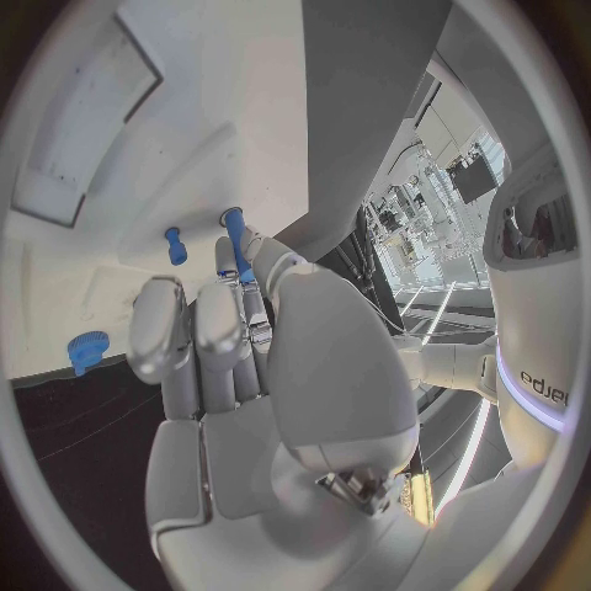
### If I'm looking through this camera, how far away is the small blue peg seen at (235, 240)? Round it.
It's roughly 12 cm from the lens.

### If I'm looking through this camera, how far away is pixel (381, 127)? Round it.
It's roughly 13 cm from the lens.

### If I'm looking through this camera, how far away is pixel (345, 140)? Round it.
It's roughly 13 cm from the lens.

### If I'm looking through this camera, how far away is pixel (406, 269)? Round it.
It's roughly 306 cm from the lens.

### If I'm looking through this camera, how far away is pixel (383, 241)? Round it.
It's roughly 305 cm from the lens.

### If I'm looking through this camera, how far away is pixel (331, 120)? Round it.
It's roughly 10 cm from the lens.

